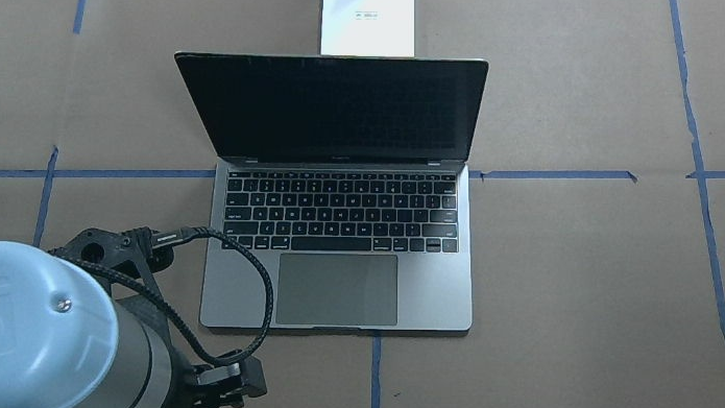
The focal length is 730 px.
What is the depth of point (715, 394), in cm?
80.3
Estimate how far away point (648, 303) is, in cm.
84.3
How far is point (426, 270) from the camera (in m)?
0.845
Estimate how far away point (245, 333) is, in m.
0.825
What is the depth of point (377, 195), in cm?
87.6
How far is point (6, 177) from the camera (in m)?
0.892
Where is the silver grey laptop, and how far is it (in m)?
(341, 195), 0.877 m
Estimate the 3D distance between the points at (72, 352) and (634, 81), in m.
0.826
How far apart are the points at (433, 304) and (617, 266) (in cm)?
22.4
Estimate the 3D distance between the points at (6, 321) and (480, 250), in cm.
62.5
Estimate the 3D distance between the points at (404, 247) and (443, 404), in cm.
18.6
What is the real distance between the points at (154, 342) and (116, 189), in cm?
52.8
